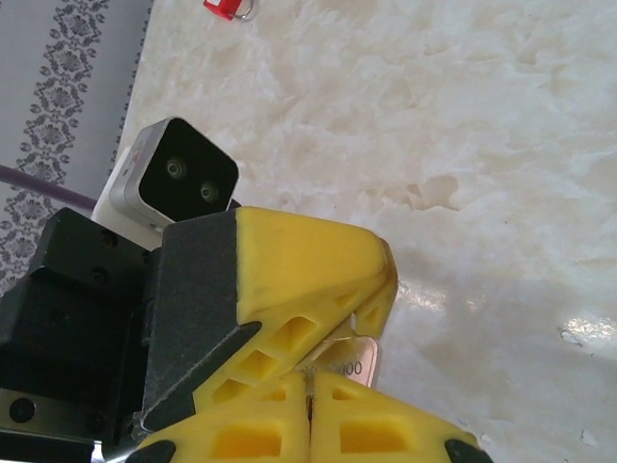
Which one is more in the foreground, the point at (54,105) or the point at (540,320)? point at (540,320)
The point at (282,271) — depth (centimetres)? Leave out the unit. 9.7
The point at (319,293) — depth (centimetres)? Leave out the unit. 9.6
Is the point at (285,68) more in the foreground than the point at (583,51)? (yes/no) No.
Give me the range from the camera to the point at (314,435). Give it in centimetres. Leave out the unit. 6.5
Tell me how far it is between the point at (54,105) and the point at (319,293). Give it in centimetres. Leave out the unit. 70.7
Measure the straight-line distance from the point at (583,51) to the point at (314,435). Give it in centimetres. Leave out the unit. 30.6
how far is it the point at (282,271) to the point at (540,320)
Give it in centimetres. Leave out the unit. 22.0
